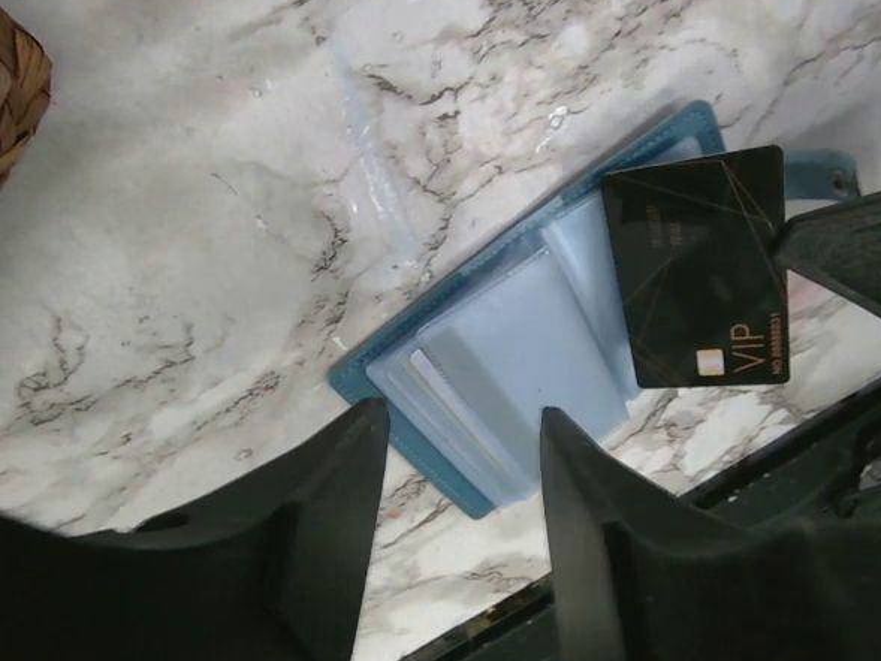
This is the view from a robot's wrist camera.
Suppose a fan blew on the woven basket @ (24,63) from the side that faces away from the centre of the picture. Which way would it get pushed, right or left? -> right
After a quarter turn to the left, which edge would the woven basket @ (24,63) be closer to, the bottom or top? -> bottom
